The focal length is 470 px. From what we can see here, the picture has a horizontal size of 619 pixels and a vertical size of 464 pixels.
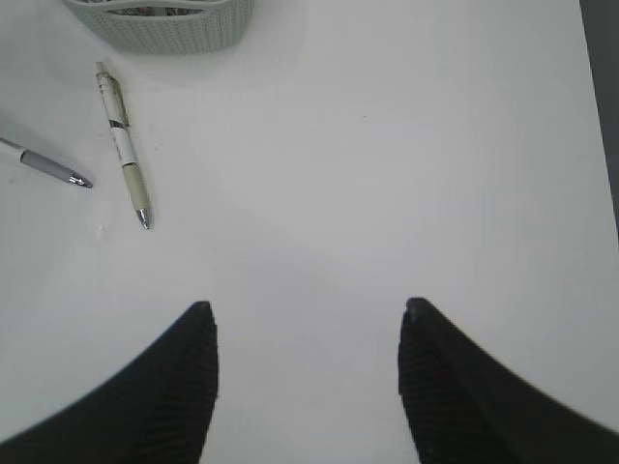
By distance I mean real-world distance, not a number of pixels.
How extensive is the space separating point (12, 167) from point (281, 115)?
0.744 ft

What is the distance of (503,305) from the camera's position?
1.355 feet

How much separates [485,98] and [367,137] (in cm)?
11.9

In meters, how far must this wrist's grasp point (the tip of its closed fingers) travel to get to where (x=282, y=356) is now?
0.284

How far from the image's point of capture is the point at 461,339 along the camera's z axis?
0.095 meters

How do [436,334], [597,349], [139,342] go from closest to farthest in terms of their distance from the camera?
[436,334], [139,342], [597,349]

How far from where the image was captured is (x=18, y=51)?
0.410 m

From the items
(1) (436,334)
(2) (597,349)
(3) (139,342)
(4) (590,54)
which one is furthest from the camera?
(4) (590,54)

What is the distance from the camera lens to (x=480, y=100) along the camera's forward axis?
1.449 feet

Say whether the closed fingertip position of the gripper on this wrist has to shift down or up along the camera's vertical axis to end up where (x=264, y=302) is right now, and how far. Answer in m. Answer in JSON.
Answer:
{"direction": "down", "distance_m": 0.048}

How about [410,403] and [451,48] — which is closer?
[410,403]

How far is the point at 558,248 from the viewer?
426 mm

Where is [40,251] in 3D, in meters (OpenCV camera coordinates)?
(-0.218, 0.031, 0.385)

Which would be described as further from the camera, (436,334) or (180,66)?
(180,66)

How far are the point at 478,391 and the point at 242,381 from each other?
13.16 inches

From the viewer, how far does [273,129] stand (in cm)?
41.9

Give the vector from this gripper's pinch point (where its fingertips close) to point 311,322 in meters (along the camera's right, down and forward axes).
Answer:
(0.001, 0.066, 0.275)

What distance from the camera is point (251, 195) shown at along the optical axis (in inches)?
16.06

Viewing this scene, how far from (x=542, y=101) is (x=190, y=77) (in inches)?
12.74

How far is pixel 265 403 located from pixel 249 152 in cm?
20.9

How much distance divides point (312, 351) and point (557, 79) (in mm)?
338

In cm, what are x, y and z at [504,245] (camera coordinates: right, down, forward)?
(17.0, 2.8, 42.2)

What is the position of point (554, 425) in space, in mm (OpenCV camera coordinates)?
(34, 30, 67)

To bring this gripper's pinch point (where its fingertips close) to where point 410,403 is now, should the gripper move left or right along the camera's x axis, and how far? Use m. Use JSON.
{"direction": "right", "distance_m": 0.024}

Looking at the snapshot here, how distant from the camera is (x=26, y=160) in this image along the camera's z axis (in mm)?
383

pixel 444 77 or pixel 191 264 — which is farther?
pixel 444 77

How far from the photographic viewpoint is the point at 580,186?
43.7cm
